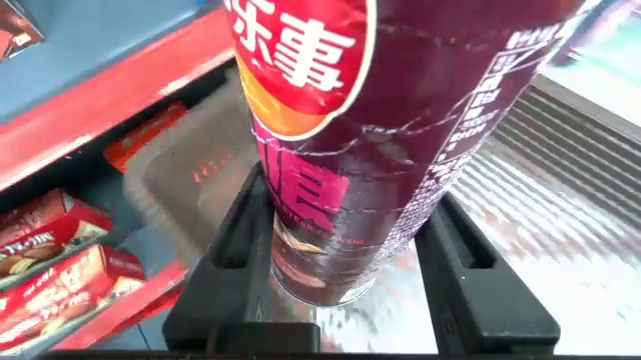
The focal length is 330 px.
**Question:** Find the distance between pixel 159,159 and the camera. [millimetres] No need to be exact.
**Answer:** about 286 millimeters

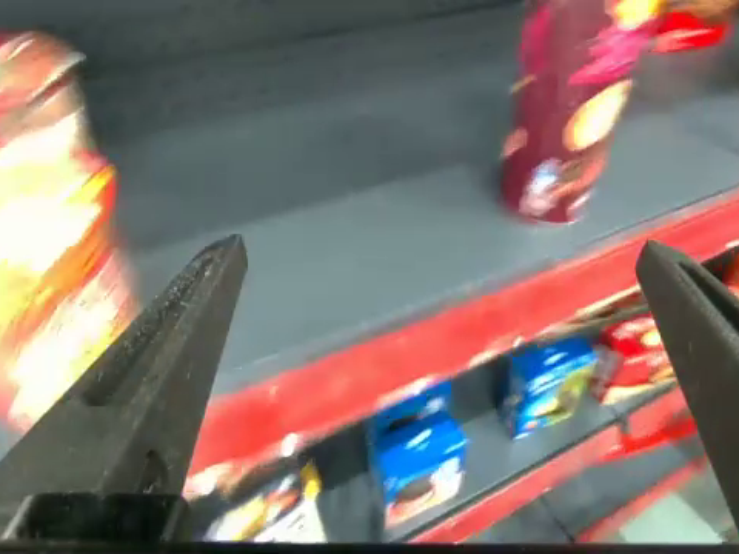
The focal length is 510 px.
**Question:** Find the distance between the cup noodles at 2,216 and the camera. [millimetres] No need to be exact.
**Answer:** about 197 millimeters

